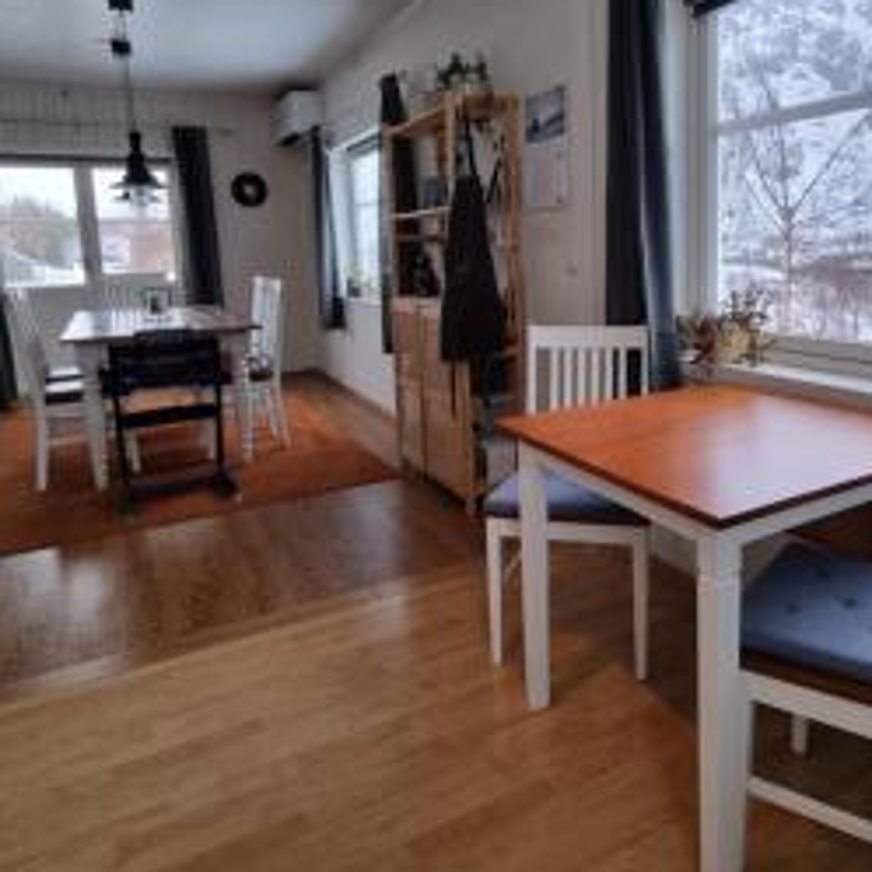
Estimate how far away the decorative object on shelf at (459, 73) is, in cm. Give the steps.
Edge pixels: (434, 77), (490, 77)
Actual size ~ 24.1 cm
Size in pixels = 490 - 434 = 56 px
Focal length ~ 720 px
Distance from the camera = focal length * actual size / size in pixels = 720 * 24.1 / 56 = 309.9 cm
